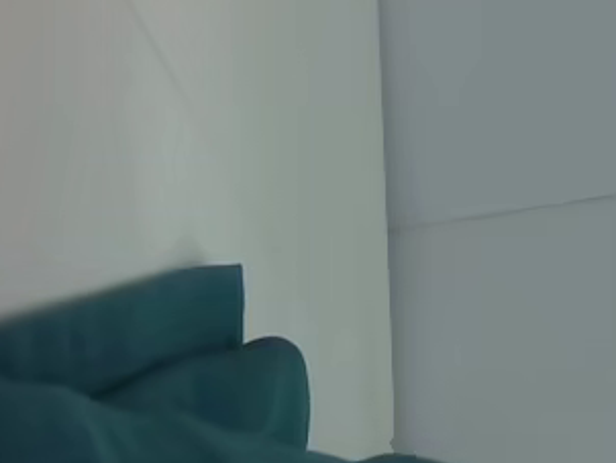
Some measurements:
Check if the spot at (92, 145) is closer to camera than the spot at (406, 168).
Yes
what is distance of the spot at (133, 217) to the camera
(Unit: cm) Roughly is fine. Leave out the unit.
44
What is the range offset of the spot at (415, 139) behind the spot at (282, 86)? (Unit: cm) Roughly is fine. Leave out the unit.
34
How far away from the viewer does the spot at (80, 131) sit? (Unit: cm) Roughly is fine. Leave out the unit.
41
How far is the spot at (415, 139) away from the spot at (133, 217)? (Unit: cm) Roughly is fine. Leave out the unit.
62
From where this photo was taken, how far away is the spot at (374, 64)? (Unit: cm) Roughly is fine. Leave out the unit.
104
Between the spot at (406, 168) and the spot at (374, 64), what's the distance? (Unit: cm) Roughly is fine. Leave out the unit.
9
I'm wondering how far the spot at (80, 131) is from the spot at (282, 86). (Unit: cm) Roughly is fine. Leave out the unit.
30
